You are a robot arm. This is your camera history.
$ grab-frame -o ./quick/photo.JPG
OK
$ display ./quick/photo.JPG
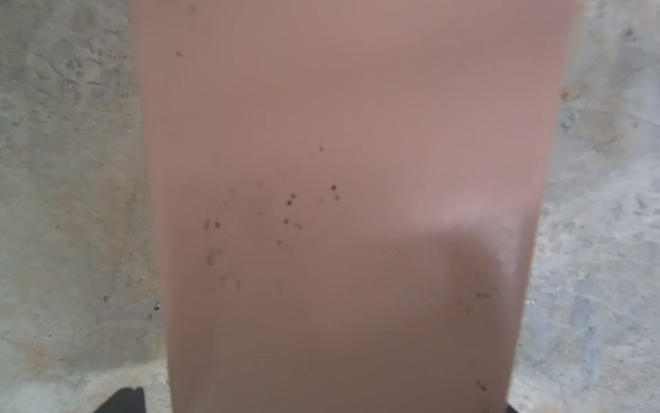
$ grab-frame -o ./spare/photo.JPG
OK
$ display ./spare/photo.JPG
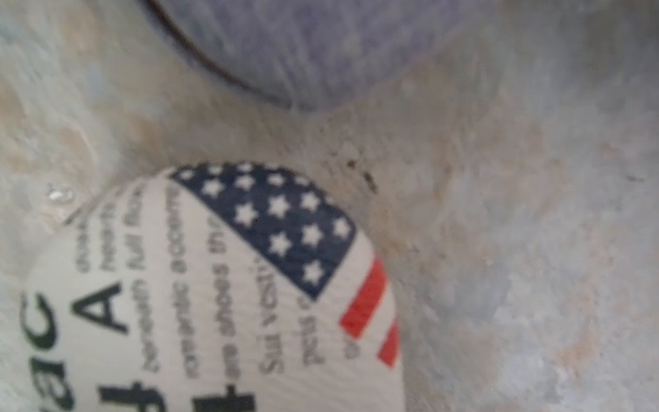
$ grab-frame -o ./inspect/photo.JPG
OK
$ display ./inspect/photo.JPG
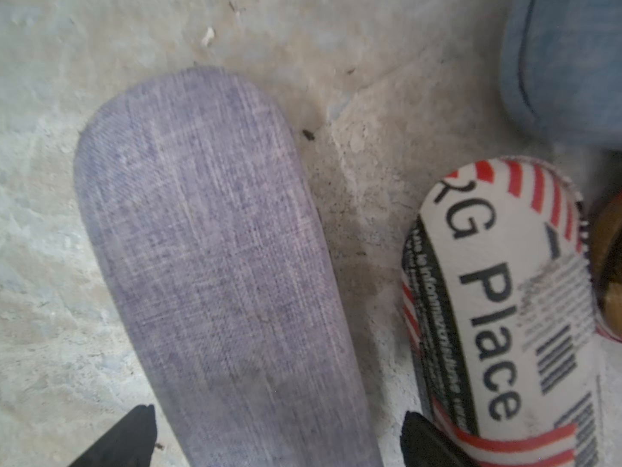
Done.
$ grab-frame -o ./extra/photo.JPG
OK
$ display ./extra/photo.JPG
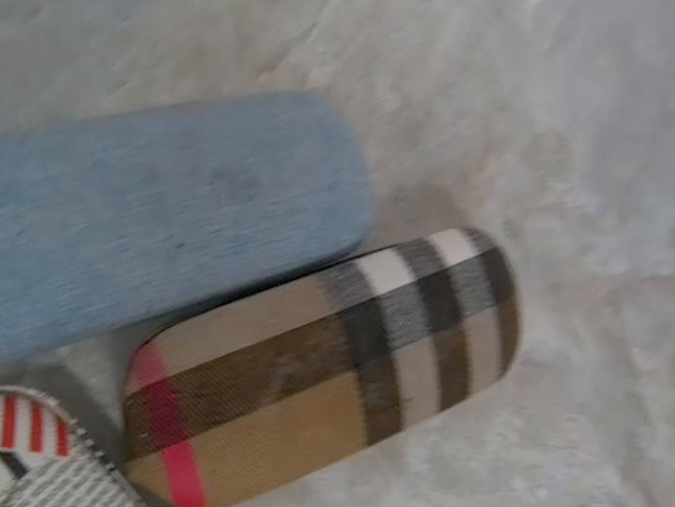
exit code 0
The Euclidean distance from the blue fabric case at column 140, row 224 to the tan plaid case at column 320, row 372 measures 0.072 m.
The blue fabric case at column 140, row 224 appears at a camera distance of 0.185 m.
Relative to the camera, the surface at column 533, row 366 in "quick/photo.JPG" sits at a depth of 0.115 m.
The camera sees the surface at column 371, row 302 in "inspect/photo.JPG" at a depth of 0.113 m.
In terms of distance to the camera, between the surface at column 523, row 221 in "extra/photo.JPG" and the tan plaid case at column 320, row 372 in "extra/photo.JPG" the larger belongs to the surface at column 523, row 221 in "extra/photo.JPG".
